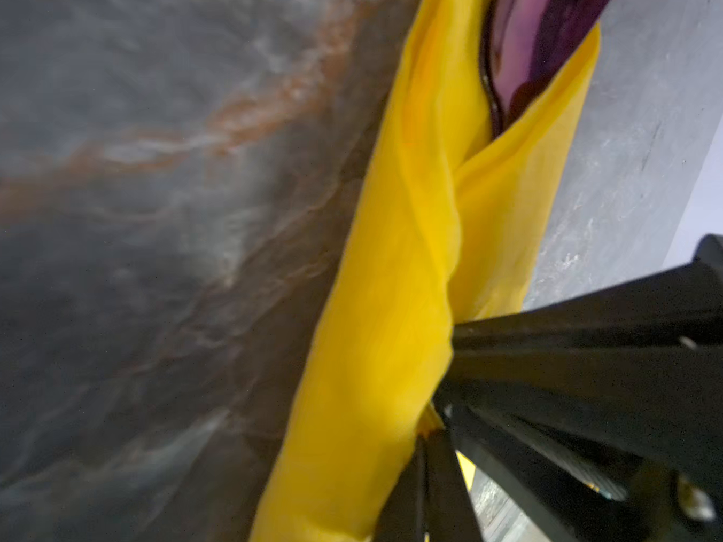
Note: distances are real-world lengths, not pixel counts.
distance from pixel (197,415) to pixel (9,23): 6 cm.
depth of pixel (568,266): 18 cm.
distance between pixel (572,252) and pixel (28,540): 20 cm.
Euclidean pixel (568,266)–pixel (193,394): 18 cm.
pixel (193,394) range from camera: 7 cm.
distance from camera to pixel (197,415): 7 cm.
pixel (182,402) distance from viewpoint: 7 cm.
